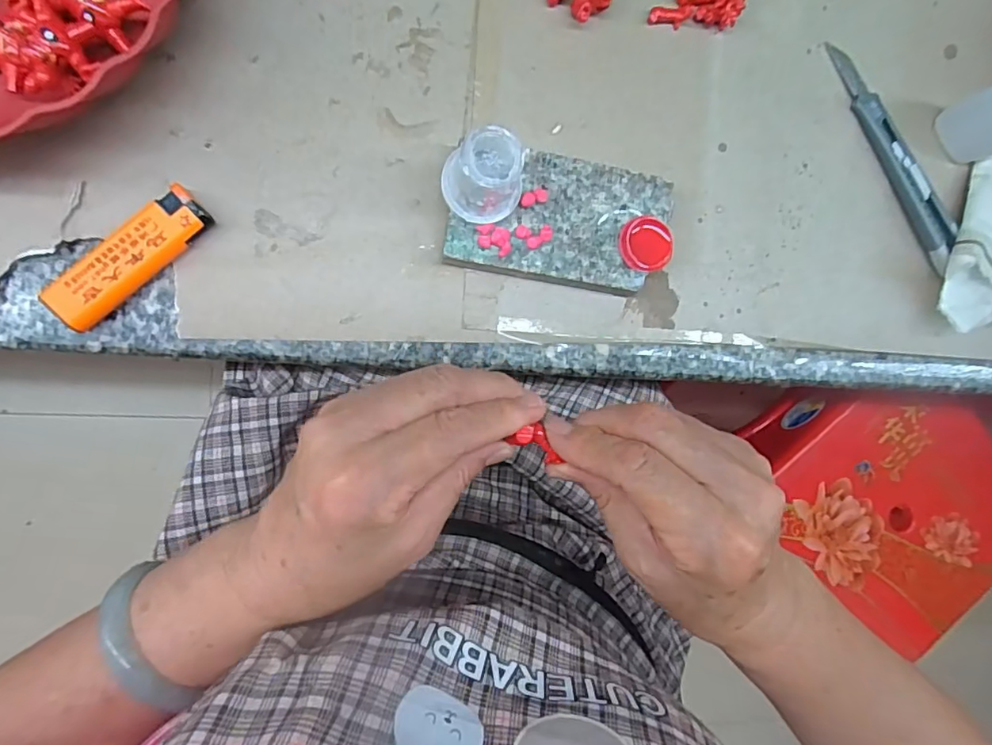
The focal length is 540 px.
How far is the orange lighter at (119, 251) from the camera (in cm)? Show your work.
Edges: (56, 316), (196, 200)
Real size ≈ 8.5 cm
Apparent size = √((196 - 56)² + (316 - 200)²) = 182 px
Distance = focal length × real size / apparent size = 540 × 8.5 / 182 = 25.2 cm
